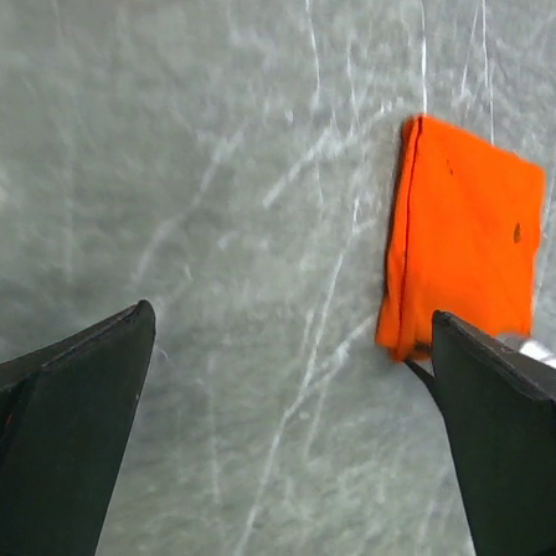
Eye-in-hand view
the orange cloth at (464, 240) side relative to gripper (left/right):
Right
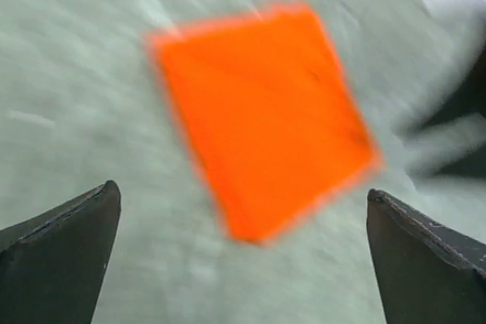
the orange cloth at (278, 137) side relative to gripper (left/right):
Right
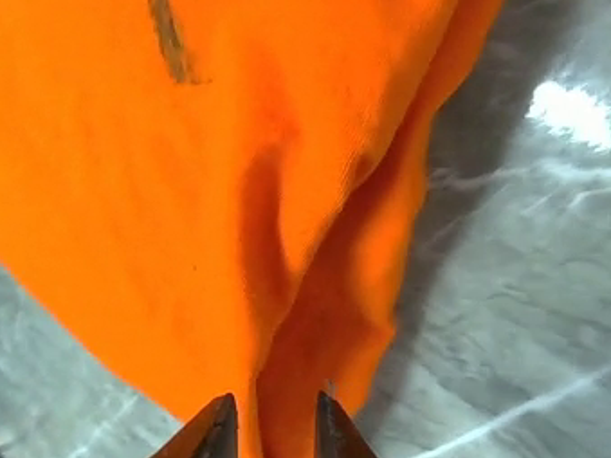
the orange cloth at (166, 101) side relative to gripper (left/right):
Left
